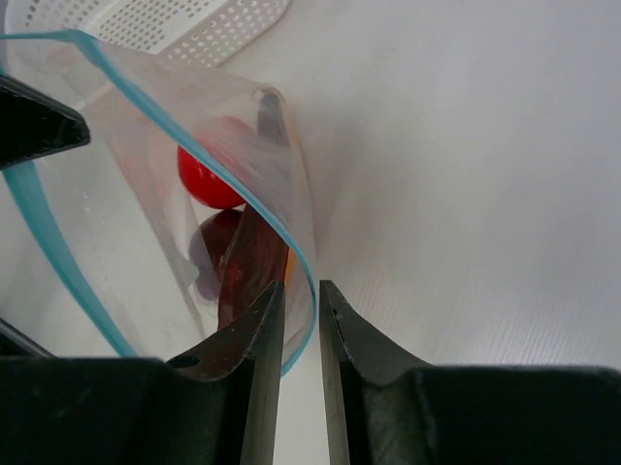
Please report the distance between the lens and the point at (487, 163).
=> 337 millimetres
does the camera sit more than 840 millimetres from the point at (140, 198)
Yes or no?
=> no
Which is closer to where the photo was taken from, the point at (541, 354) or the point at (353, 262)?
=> the point at (541, 354)
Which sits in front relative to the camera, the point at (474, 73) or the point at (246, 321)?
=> the point at (246, 321)
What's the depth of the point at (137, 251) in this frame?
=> 443 millimetres
